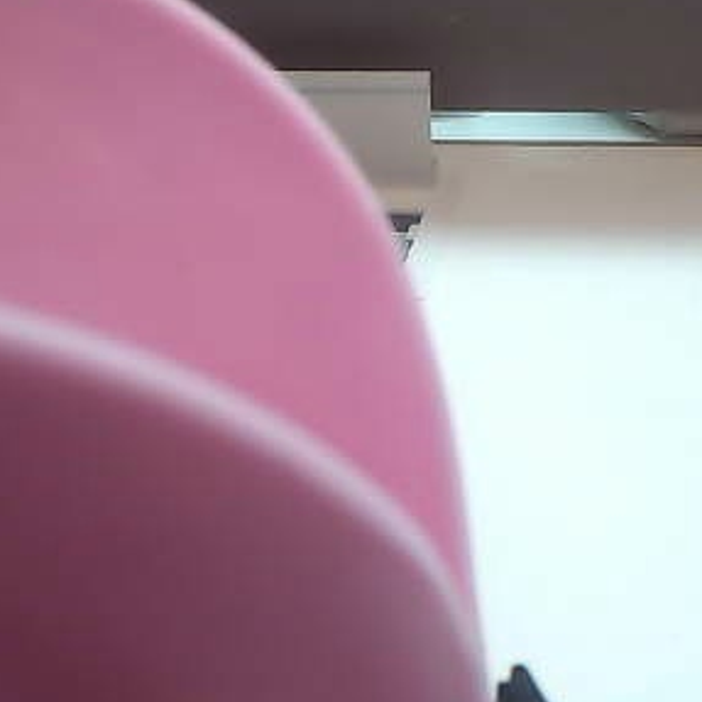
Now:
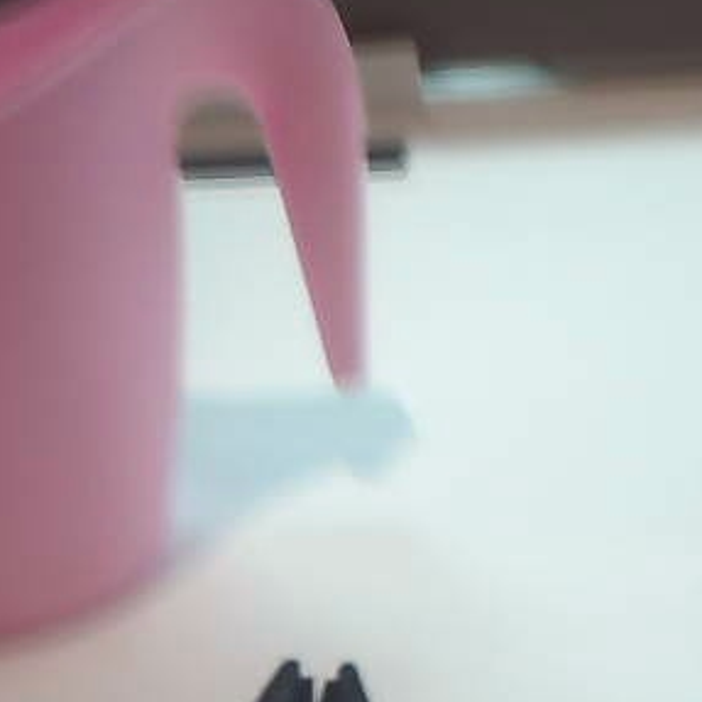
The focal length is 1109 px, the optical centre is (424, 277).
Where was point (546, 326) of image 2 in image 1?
[675, 684]
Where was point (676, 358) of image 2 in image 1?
out of view
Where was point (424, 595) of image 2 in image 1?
out of view
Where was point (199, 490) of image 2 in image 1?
out of view
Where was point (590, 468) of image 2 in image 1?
out of view
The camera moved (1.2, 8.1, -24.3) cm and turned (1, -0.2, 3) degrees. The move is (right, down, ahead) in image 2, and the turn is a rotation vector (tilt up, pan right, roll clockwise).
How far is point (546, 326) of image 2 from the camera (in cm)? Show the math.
In image 1: (675, 684)
Lens distortion: small
With the camera's turn undone = (675, 684) rotated by (-1, 0.2, -3) degrees = (702, 693)
Shift in y = 693 - 326 = 367 px
Pixels from centre = 693 - 277 = 416 px
Depth = (focal length * move down - pixels from centre * move ahead) / shift = (1109 * 8.1 - 416 * (-24.3)) / 367 = (8982.9 - (-10108.8)) / 367 = 19091.7 / 367 = 52.0 cm
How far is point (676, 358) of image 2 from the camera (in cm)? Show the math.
In image 1: out of view, so can't triangulate
Depth by eye ≈ 48.7 cm
